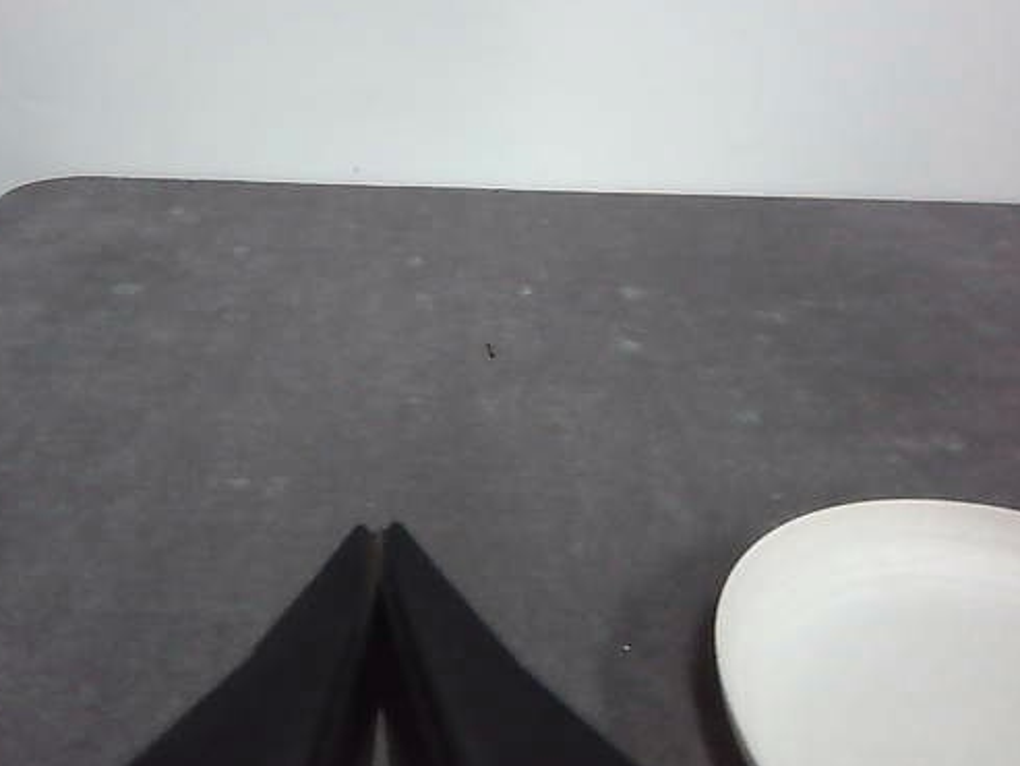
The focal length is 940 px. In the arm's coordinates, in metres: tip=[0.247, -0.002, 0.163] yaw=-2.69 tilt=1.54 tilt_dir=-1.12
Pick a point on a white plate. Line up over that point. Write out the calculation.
White plate: pixel (890, 657)
Spot straight below the gripper: below the picture
Offset right in the picture: about 0.166 m
Offset up in the picture: about 0.140 m
Picture right, in the arm's axes = (cos(yaw), sin(yaw)) = (cos(-2.69), sin(-2.69)) = (-0.900, -0.436)
Picture up, in the arm's axes = (-sin(yaw), cos(yaw)) = (0.436, -0.900)
Move = offset right * picture right + offset up * picture up = 0.166 * (-0.900, -0.436) + 0.140 * (0.436, -0.900) = (-0.088, -0.198) m
Goal = tip + move = (0.247, -0.002) + (-0.088, -0.198) = (0.159, -0.200) m
Length of the move = sqrt((-0.088)^2 + (-0.198)^2) = 0.217 m
Already lined up (within 0.02 m)? 0.217 >= 0.02, so no
